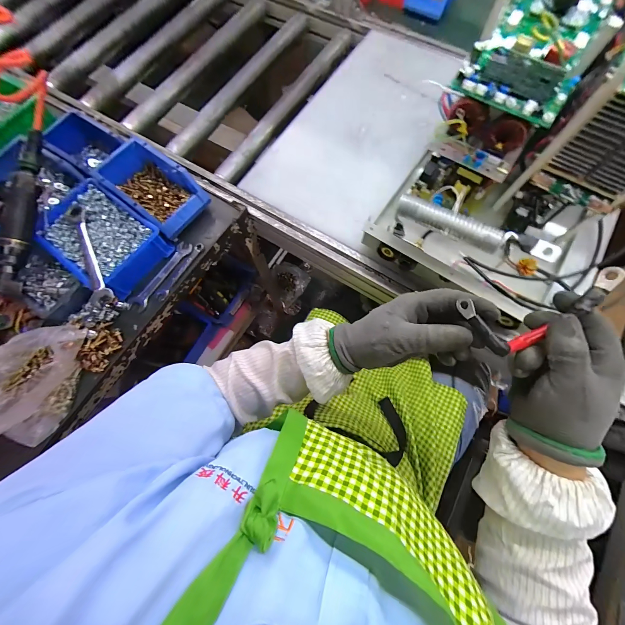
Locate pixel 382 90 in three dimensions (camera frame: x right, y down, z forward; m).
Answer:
(0.167, -0.531, 0.652)

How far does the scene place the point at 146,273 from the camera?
19.84 inches

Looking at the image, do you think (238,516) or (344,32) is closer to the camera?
(238,516)

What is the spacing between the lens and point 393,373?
603 millimetres

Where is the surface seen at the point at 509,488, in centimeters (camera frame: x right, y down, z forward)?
(18.4, 16.4, 25.4)

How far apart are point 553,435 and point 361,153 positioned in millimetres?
574

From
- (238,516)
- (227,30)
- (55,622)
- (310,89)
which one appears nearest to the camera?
(55,622)

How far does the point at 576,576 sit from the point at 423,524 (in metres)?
0.142

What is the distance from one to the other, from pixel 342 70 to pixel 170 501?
34.57 inches

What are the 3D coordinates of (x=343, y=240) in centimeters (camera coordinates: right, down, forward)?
(6.1, -14.4, 54.4)

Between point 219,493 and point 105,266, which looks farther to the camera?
point 105,266

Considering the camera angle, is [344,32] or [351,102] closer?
[351,102]

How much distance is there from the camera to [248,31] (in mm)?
819

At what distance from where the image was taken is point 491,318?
24.9 centimetres

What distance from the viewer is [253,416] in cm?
36.8

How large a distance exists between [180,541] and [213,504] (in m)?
0.027

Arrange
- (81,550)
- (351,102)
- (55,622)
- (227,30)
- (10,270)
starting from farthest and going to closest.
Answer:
(227,30), (351,102), (10,270), (81,550), (55,622)

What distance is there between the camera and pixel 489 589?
278 mm

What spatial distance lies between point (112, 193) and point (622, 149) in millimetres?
768

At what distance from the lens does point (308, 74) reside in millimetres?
715

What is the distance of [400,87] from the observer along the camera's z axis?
65.4cm

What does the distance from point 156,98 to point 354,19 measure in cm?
57.2

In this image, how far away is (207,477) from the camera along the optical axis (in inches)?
7.99
